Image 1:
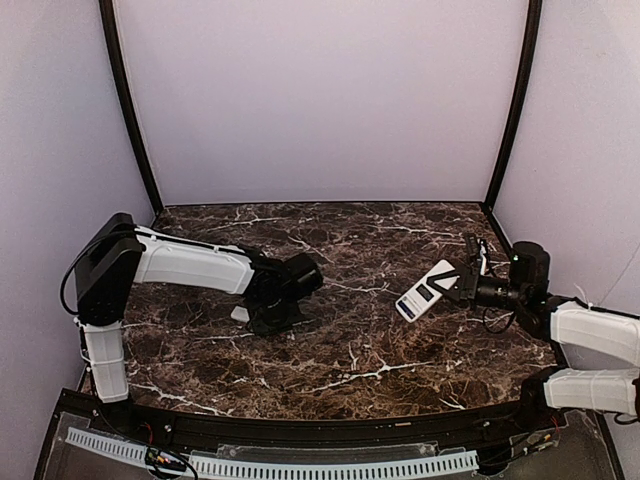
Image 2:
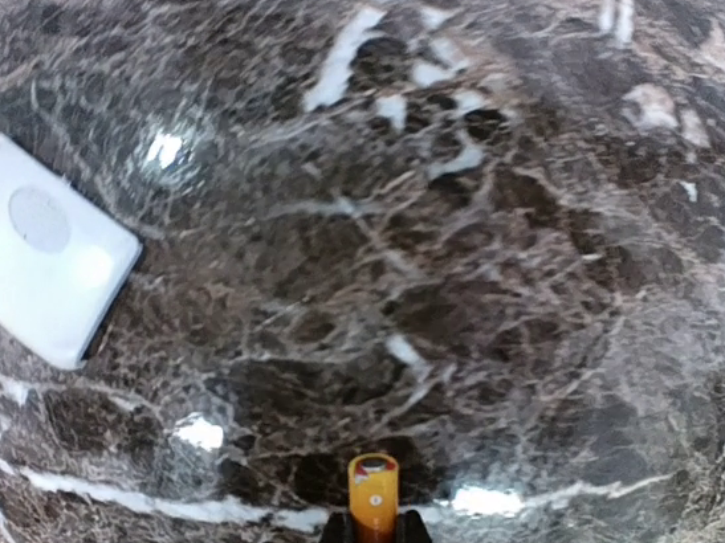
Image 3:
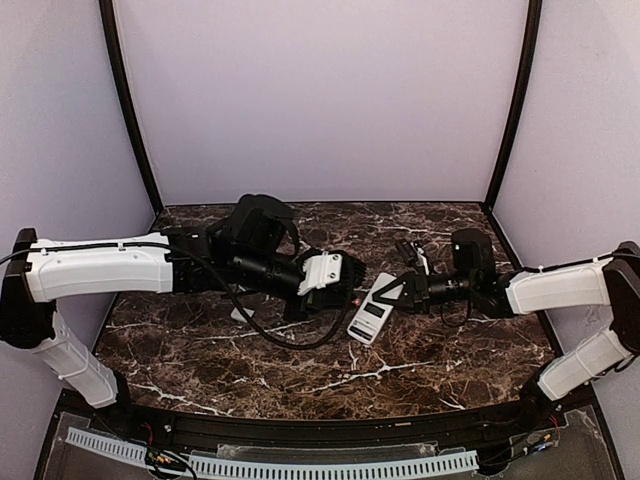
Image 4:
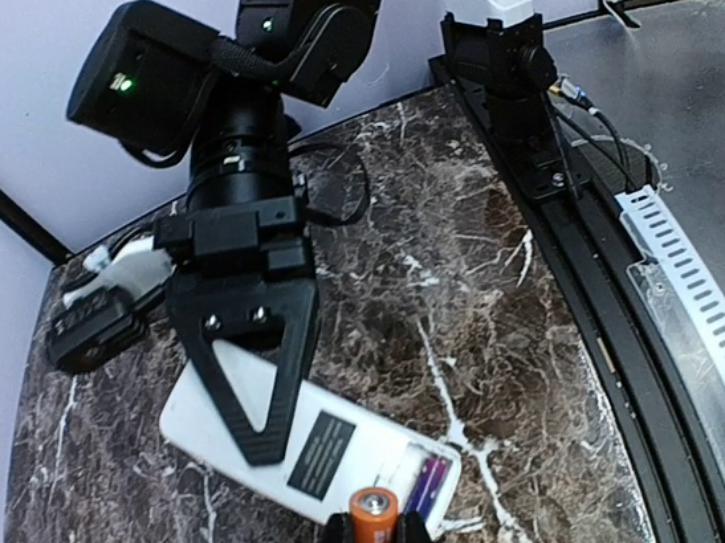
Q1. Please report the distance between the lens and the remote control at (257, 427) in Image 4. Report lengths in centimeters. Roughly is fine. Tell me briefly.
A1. Depth: 18 cm.

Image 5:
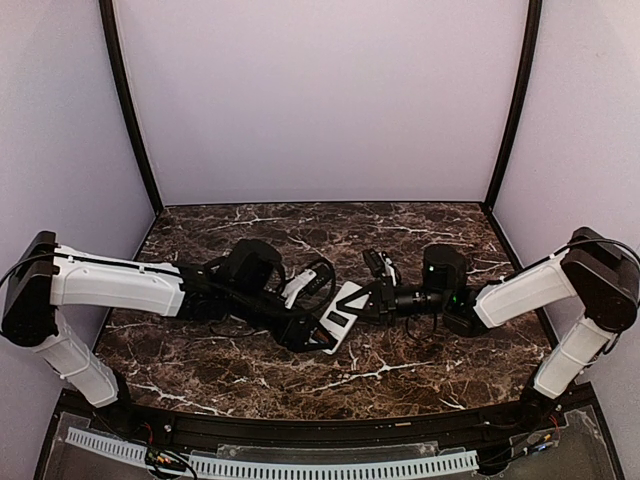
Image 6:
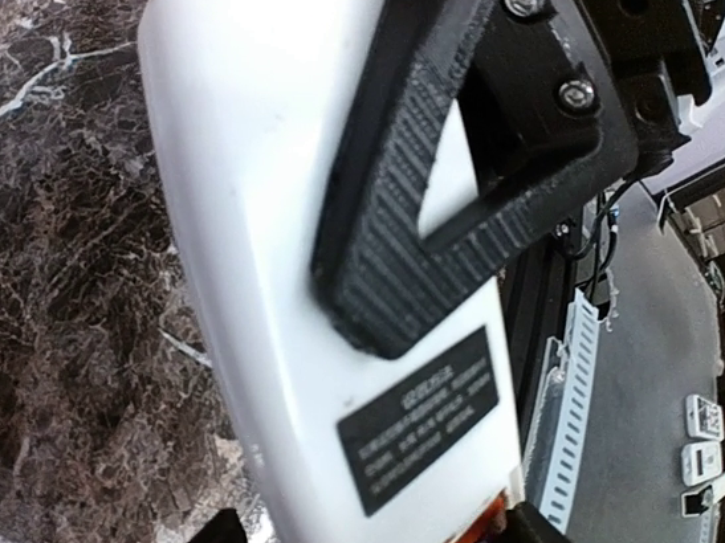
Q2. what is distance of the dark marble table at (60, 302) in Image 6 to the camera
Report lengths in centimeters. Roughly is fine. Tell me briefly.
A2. About 17 cm.

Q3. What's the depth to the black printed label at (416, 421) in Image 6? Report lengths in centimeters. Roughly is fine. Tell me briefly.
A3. About 7 cm from the camera.

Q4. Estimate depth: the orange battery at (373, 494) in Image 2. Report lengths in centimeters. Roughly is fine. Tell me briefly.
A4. 8 cm or so.

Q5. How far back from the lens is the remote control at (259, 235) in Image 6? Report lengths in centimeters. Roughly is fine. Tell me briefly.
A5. 5 cm, roughly.

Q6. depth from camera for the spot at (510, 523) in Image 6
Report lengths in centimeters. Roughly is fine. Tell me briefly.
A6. Close to 9 cm.

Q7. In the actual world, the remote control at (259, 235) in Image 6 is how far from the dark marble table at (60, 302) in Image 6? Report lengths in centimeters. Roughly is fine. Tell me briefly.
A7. ~18 cm

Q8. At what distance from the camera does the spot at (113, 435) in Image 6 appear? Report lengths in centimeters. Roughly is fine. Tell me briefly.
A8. Depth: 17 cm.

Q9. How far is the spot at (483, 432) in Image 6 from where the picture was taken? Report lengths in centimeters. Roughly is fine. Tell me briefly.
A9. Looks like 8 cm.

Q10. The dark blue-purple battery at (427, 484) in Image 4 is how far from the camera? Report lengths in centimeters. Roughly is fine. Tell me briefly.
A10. Looks like 18 cm.

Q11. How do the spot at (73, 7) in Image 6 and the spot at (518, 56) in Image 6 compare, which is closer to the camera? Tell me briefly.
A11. Should be the spot at (518, 56) in Image 6.

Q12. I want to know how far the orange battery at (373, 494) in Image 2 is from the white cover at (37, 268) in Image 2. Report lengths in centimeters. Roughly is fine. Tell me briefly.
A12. Roughly 9 cm.

